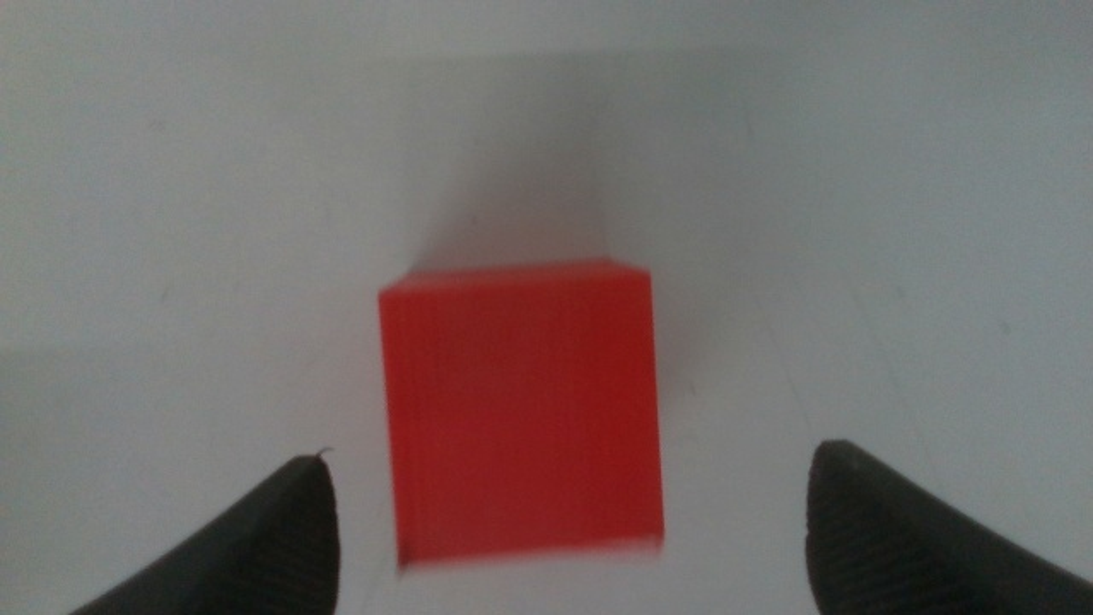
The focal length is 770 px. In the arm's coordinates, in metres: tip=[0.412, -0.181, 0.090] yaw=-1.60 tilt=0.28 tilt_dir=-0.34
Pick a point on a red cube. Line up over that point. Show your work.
Red cube: at (521, 369)
Where the gripper would land: (561, 443)
Offset right in the image ≈ -0.006 m
Offset up in the image ≈ 0.015 m
Image right, in the arm's axes = (cos(yaw), sin(yaw)) = (cos(-1.60), sin(-1.60)) = (-0.029, -1.000)
Image up, in the arm's axes = (-sin(yaw), cos(yaw)) = (1.000, -0.029)
Move = offset right * image right + offset up * image up = -0.006 * (-0.029, -1.000) + 0.015 * (1.000, -0.029) = (0.015, 0.006) m
Target = tip + move = (0.412, -0.181) + (0.015, 0.006) = (0.427, -0.175) m
Length of the move = sqrt(0.015^2 + 0.006^2) = 0.016 m
Lined up already (within 0.02 m)? 0.016 < 0.02, so yes
